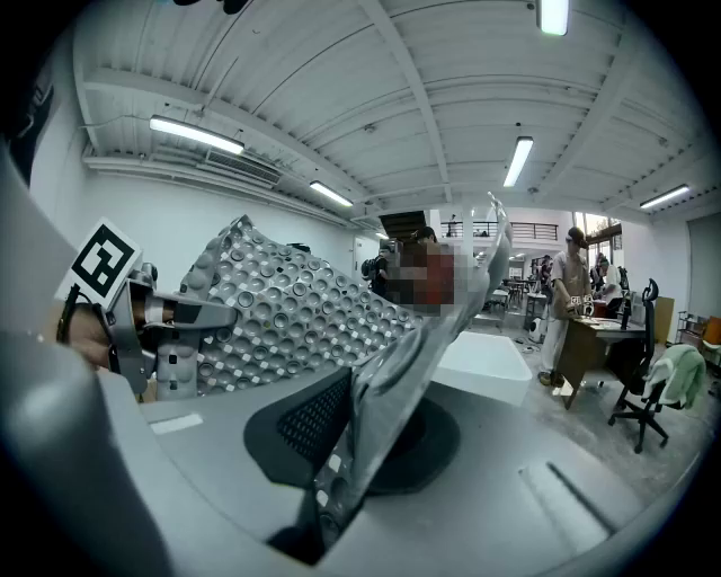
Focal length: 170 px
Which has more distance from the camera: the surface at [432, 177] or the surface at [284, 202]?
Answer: surface at [284, 202]
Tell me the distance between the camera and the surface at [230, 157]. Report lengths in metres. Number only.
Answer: 1.47
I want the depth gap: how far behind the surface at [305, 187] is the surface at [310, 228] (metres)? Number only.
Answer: 0.89
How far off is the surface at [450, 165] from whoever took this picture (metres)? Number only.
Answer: 1.94
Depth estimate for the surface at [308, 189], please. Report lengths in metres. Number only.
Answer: 2.79
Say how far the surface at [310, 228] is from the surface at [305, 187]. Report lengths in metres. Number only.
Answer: 1.01
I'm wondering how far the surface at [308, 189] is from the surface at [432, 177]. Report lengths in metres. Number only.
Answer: 2.14
